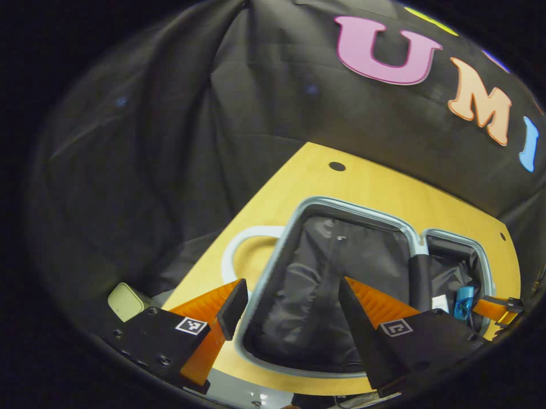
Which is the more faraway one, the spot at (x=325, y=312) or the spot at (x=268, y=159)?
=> the spot at (x=268, y=159)
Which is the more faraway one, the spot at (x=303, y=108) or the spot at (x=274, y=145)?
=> the spot at (x=274, y=145)
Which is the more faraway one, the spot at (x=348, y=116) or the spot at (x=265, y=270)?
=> the spot at (x=348, y=116)
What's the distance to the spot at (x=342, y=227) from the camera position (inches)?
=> approx. 11.8 inches
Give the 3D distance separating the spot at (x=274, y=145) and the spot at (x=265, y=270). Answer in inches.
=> approx. 22.2 inches
